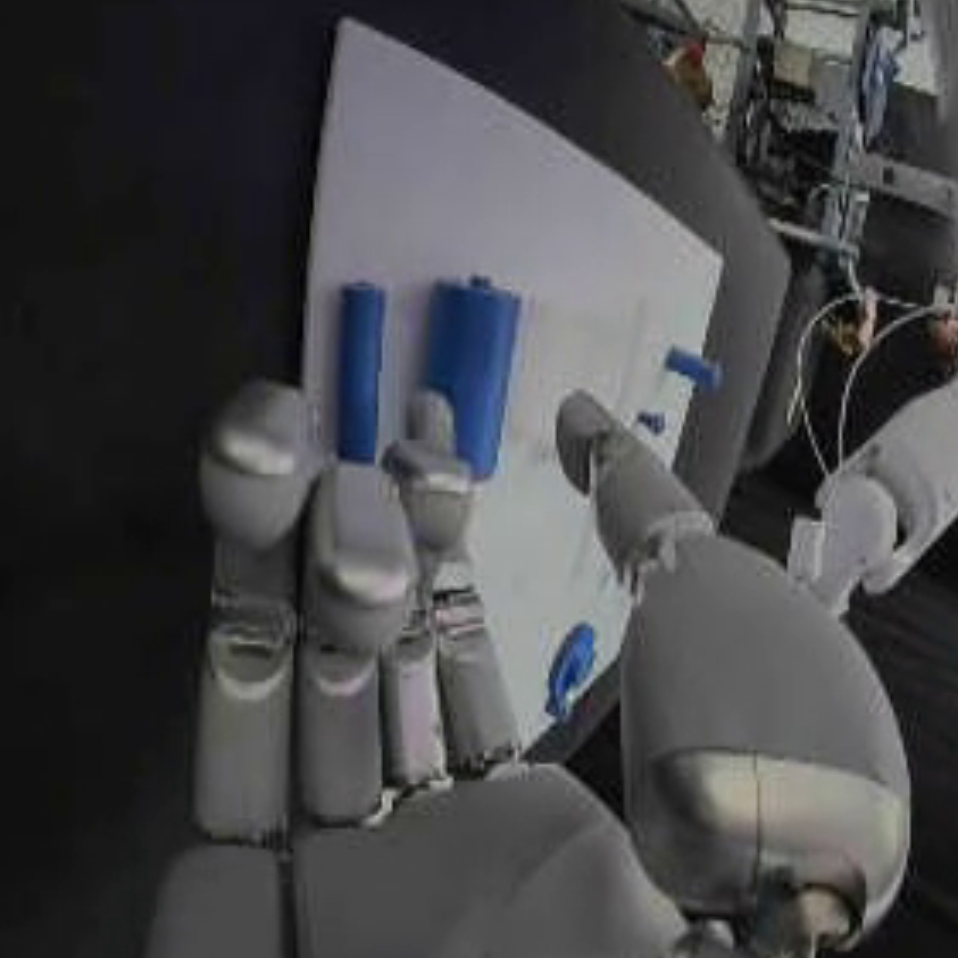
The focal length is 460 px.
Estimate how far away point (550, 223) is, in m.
0.203
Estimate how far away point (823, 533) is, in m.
0.401
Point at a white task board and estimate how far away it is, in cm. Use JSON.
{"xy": [438, 148], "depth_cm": 14.6}
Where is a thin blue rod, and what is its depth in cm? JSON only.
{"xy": [359, 369], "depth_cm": 13.6}
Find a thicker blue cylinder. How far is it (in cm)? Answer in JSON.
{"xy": [475, 369], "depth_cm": 16.3}
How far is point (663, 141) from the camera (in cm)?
25.3
